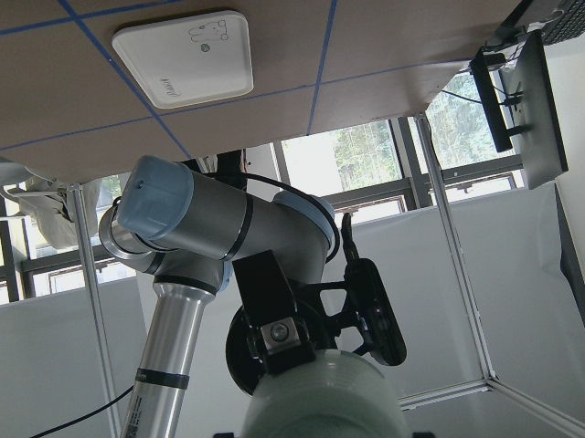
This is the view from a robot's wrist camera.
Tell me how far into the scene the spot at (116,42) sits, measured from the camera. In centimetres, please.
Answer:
68.0 centimetres
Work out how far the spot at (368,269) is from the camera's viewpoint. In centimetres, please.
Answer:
33.7 centimetres
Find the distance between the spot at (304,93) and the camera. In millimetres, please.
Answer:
1066 millimetres
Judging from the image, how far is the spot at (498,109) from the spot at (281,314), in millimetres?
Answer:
1153 millimetres
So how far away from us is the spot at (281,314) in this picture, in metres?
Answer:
0.232 metres
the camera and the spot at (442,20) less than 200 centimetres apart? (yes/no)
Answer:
Yes
